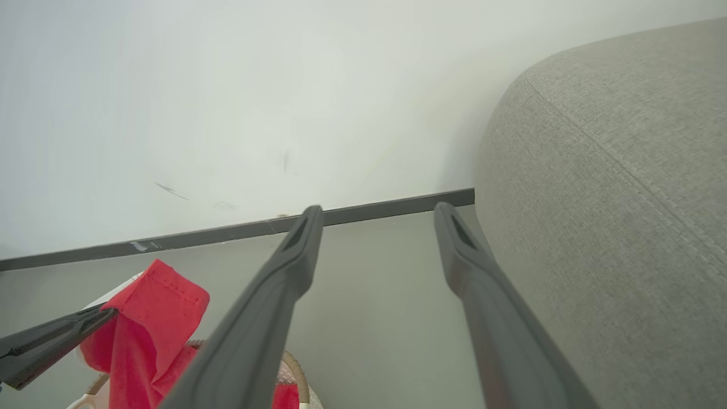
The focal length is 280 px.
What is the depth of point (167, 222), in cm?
60.8
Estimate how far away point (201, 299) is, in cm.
27.1
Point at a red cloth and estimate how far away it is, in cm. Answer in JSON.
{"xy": [137, 350], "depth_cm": 24.6}
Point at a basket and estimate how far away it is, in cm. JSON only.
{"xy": [293, 370], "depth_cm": 28.5}
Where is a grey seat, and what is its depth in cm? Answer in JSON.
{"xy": [602, 188], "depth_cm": 18.0}
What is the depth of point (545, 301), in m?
0.238
